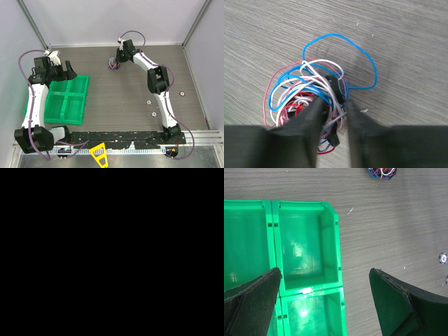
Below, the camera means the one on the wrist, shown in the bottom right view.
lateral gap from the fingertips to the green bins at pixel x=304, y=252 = left: 55 mm
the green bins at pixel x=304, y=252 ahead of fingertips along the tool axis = 145 mm
